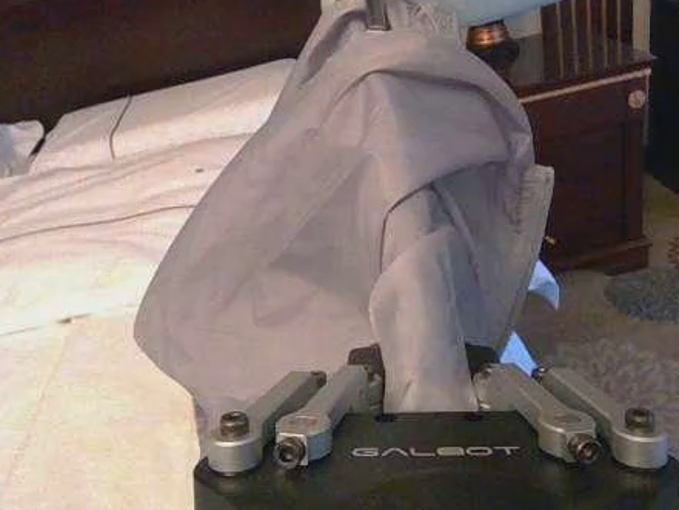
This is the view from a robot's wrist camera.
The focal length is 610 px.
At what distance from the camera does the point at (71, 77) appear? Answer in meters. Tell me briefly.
The point at (71, 77) lies at roughly 1.755m from the camera.
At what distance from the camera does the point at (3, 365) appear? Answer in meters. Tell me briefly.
The point at (3, 365) lies at roughly 0.828m from the camera.
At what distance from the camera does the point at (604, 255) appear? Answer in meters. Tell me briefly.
The point at (604, 255) lies at roughly 1.615m from the camera.
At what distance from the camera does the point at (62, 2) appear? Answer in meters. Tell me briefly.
The point at (62, 2) lies at roughly 1.653m from the camera.
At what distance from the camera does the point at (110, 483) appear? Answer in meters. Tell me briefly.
The point at (110, 483) lies at roughly 0.622m from the camera.
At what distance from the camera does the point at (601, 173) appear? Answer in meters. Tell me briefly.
The point at (601, 173) lies at roughly 1.515m from the camera.
